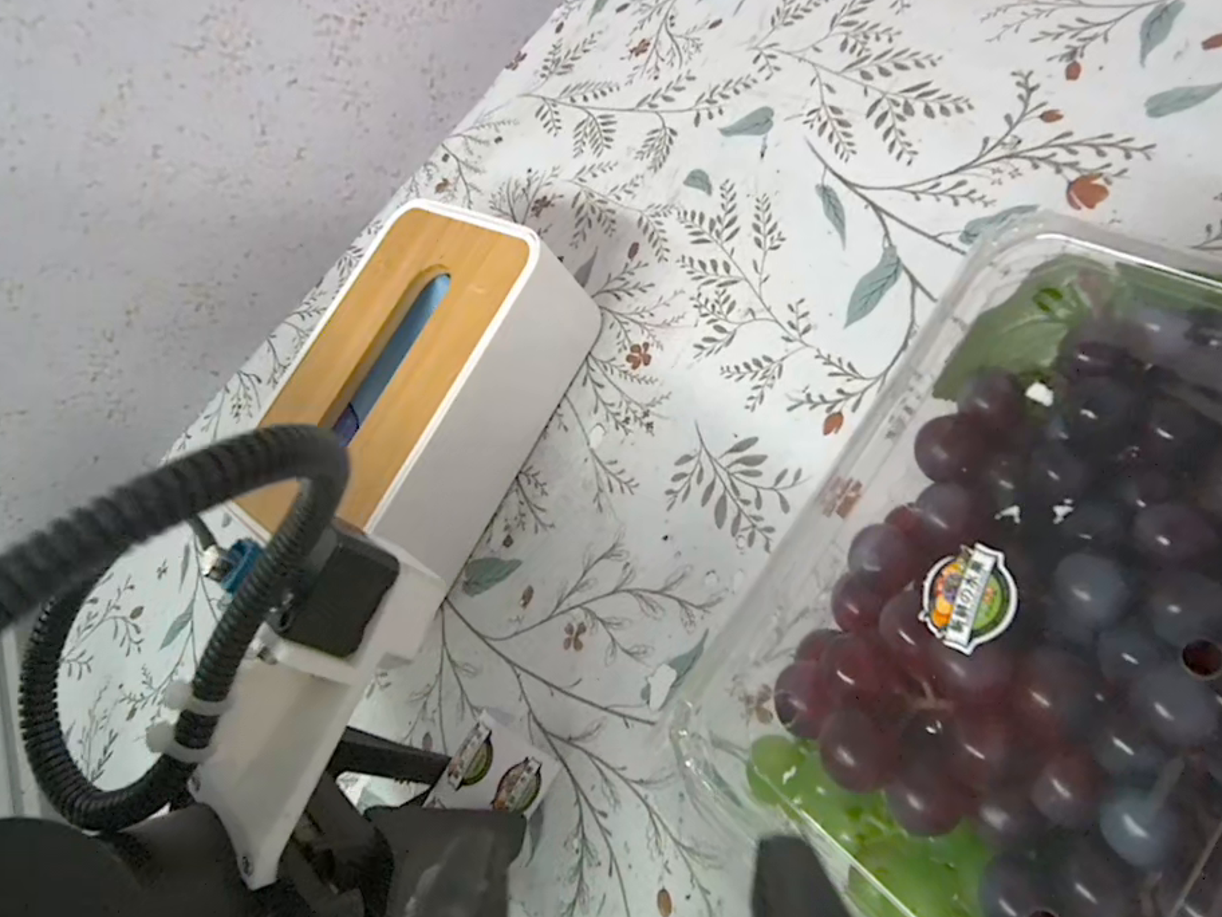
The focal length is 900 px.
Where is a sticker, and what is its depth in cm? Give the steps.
Location: (965, 610)
Endpoints: (926, 622), (1012, 575)
Apparent size = √((1012 − 926)² + (622 − 575)²) = 98 px
Physical size ≈ 2.3 cm
Depth = focal length × physical size / apparent size = 900 × 2.3 / 98 = 21.1 cm
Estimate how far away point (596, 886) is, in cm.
32.6
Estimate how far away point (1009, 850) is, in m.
0.22
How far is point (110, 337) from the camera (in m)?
0.63
